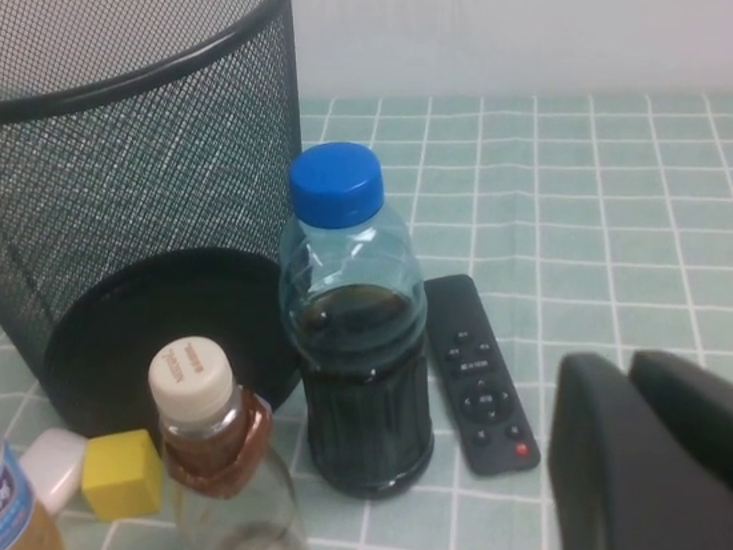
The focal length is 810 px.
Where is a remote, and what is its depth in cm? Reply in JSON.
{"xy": [497, 440], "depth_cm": 50.6}
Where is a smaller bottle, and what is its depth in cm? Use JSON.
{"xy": [236, 513], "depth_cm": 37.9}
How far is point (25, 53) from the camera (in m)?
0.55
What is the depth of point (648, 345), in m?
0.56
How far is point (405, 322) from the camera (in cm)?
40.2
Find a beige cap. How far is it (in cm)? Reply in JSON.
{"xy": [189, 370], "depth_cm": 34.6}
